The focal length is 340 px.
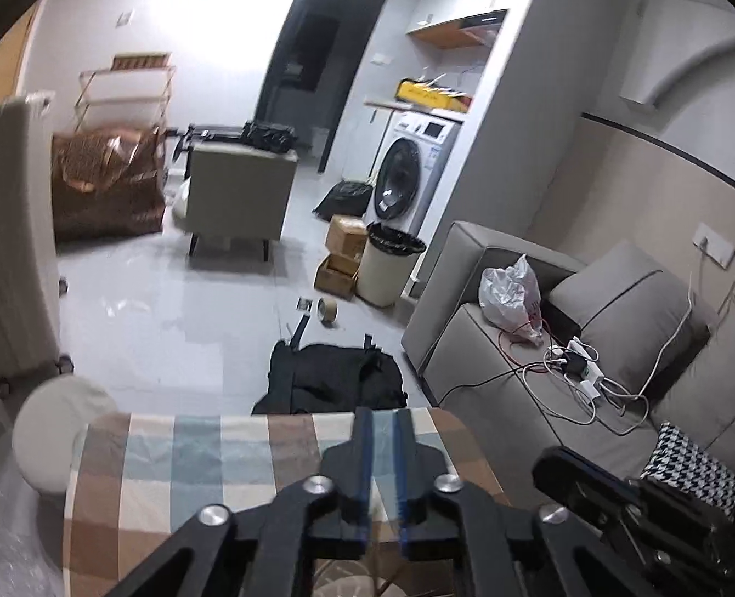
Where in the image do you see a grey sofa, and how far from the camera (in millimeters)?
(517, 358), 740 millimeters

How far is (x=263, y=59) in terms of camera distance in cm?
182.5

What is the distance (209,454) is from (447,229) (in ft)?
4.41

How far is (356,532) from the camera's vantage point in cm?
6.5

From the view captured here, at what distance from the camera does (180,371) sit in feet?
2.80

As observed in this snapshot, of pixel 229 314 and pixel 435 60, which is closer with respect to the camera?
pixel 229 314

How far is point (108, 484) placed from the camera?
10.13 inches

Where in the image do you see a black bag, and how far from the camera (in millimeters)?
[332, 375], 901 millimeters

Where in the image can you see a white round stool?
[52, 430]

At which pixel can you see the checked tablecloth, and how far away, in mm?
(189,457), 335 mm

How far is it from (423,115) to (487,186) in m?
0.54

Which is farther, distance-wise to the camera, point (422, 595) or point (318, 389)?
point (318, 389)

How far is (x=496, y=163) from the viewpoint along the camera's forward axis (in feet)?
4.36

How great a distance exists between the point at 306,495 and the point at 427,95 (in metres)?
1.99

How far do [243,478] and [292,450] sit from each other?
0.08 m

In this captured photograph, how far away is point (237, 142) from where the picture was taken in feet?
4.20

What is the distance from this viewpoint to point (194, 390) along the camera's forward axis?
82.2 cm

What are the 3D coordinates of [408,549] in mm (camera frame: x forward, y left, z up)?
(61, -9, -57)

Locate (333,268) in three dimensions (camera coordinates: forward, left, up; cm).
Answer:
(153.8, 15.4, 13.9)

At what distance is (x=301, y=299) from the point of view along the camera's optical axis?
1.33 metres

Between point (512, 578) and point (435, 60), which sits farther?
point (435, 60)
